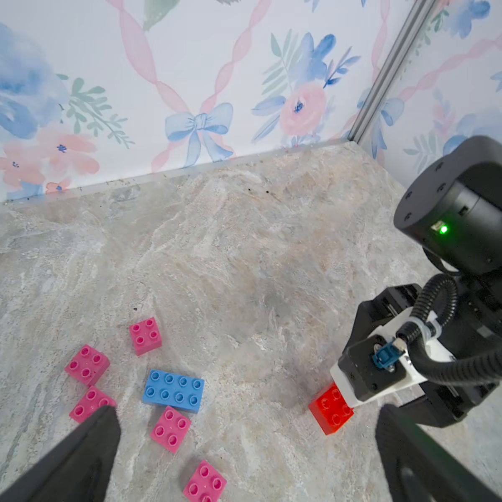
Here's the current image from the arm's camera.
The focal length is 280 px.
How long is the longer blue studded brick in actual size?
approx. 6.4 centimetres
